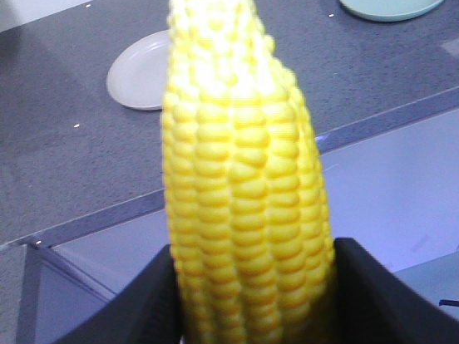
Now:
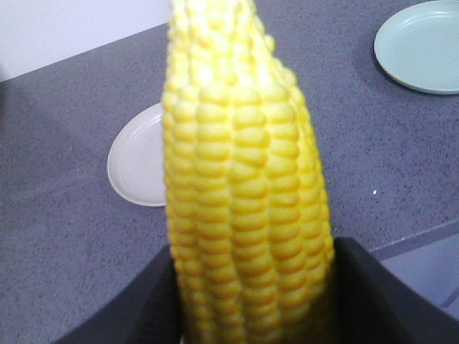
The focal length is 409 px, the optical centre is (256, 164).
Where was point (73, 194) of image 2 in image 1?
[78, 107]
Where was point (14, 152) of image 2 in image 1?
[28, 78]
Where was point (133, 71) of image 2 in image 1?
[132, 14]
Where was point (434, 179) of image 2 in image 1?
[375, 84]
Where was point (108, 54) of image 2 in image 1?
[111, 1]
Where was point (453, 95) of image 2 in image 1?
[398, 22]
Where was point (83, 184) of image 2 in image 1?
[87, 99]
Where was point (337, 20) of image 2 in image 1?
out of view
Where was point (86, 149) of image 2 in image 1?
[90, 74]
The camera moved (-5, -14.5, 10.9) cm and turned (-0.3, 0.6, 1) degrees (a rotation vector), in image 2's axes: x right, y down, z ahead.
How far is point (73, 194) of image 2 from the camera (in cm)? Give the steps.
In image 1: (78, 107)
Lens distortion: small
Corrected for the turn = (78, 107) rotated by (0.3, -0.6, -1) degrees = (72, 108)
Disparity in y = 108 − 194 = -86 px
Pixels from centre = 108 − 164 = -56 px
Depth = (focal length × move down − pixels from centre × move ahead) / disparity = (409 × (-14.5) − (-56) × 10.9) / (-86) = (-5930.5 − (-610.4)) / (-86) = -5320.1 / (-86) = 61.9 cm
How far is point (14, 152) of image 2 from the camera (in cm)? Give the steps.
In image 1: (28, 78)
Lens distortion: small
Corrected for the turn = (28, 78) rotated by (0.3, -0.6, -1) degrees = (21, 79)
Disparity in y = 79 − 152 = -73 px
Pixels from centre = 79 − 164 = -85 px
Depth = (focal length × move down − pixels from centre × move ahead) / disparity = (409 × (-14.5) − (-85) × 10.9) / (-73) = (-5930.5 − (-926.5)) / (-73) = -5004 / (-73) = 68.5 cm
